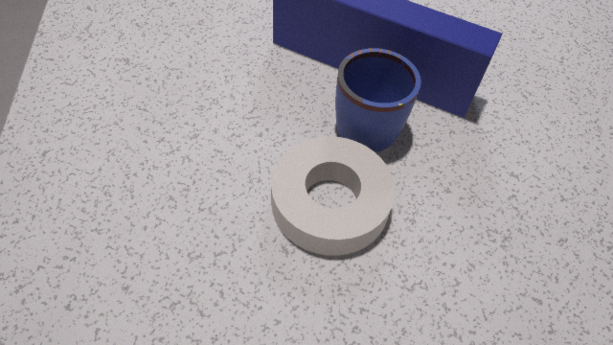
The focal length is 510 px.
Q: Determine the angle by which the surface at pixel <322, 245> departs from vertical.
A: about 0°
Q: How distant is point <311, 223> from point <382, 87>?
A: about 11.3 cm
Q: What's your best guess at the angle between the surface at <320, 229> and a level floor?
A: about 0°
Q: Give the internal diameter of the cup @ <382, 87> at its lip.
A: about 4.3 cm
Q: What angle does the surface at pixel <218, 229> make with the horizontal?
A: about 0°
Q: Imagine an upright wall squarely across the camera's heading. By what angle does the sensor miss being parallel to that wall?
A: about 54°
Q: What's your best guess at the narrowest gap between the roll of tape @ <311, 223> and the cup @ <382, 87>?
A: about 0.6 cm
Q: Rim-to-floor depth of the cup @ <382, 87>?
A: about 4.3 cm
